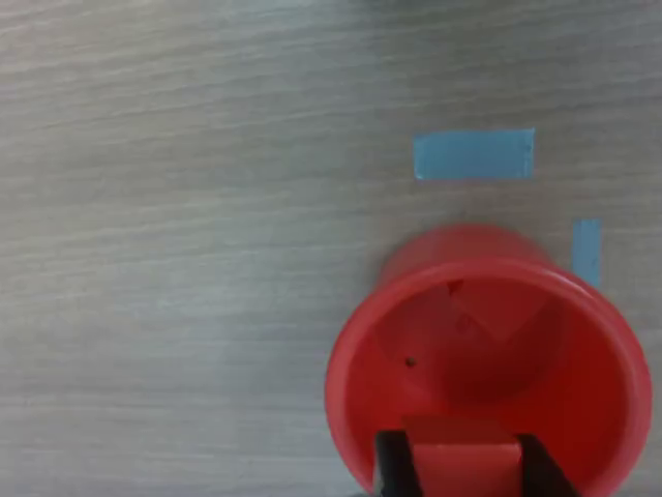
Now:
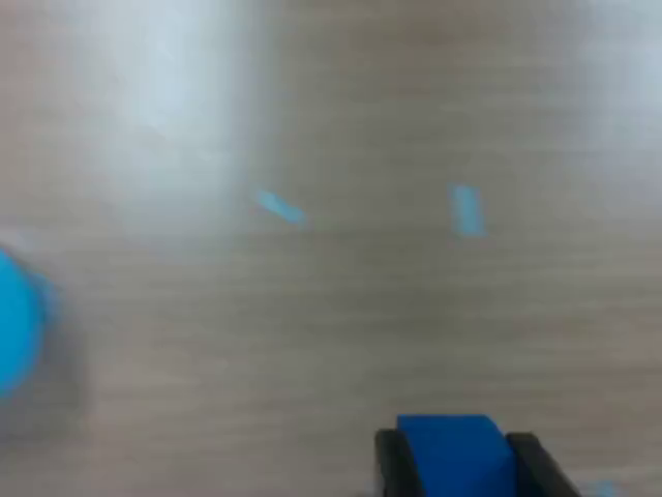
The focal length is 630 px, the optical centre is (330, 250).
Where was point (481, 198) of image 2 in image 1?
out of view
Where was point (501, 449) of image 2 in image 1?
moved
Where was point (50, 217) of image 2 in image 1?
out of view
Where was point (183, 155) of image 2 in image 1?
out of view
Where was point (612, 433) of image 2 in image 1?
out of view
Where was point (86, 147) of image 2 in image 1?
out of view
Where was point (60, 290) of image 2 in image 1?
out of view
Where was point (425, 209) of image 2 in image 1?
out of view
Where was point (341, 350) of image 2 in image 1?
out of view
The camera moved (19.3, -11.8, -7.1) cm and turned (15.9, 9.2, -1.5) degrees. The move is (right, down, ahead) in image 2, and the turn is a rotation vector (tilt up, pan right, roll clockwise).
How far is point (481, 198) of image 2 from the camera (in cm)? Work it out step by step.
Same point in image 1: out of view, so can't triangulate
Estimated depth ≈ 31.3 cm
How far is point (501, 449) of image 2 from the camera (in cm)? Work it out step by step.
Same point in image 1: it moved, so can't triangulate
Estimated depth ≈ 14.7 cm
